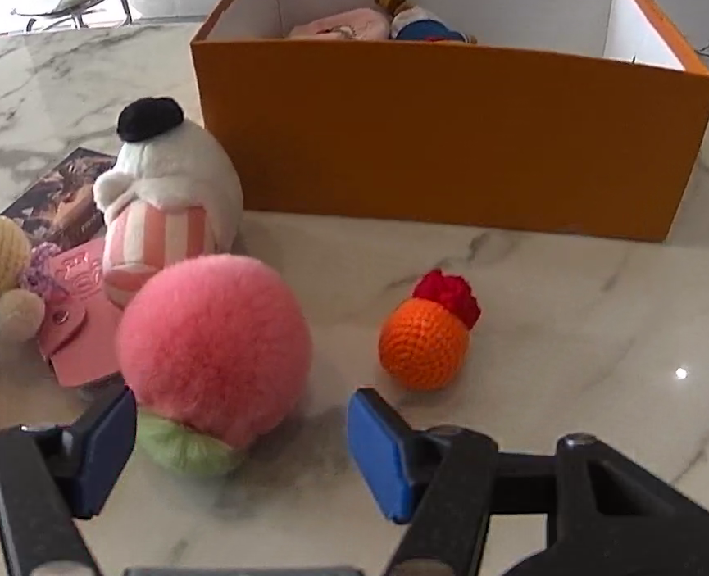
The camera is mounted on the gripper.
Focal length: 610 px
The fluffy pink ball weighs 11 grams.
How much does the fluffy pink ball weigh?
11 grams
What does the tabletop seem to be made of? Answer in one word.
Marble
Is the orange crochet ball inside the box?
No, it is on the table outside the box.
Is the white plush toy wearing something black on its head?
Yes, it is.
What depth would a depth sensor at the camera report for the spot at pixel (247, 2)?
38.9 centimeters
